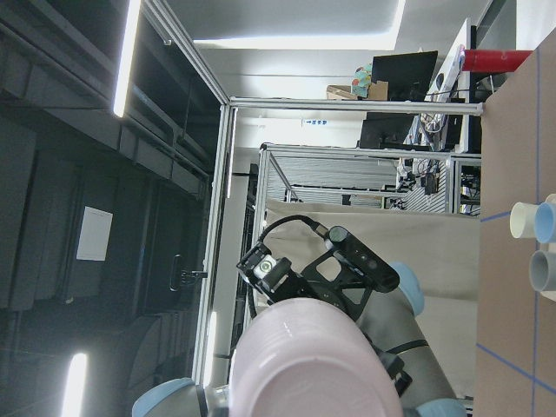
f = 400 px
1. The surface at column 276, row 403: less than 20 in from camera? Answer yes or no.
yes
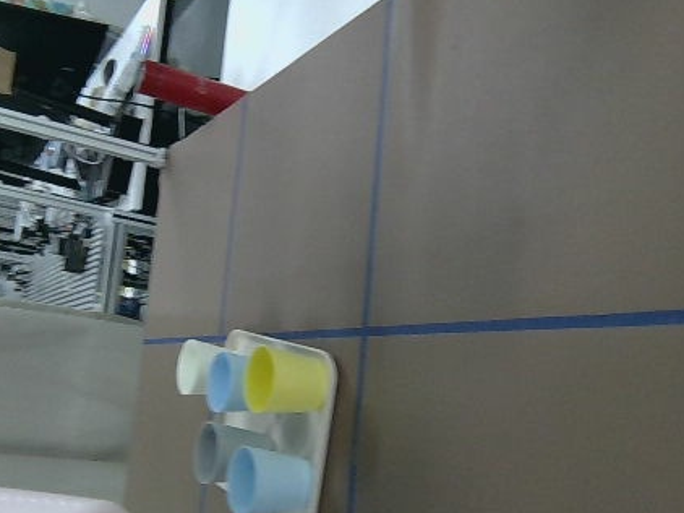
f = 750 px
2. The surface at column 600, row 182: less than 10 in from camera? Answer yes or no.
no
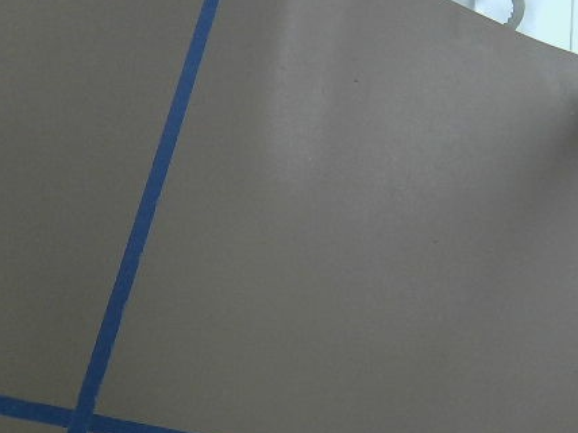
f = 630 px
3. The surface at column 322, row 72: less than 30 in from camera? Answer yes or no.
yes
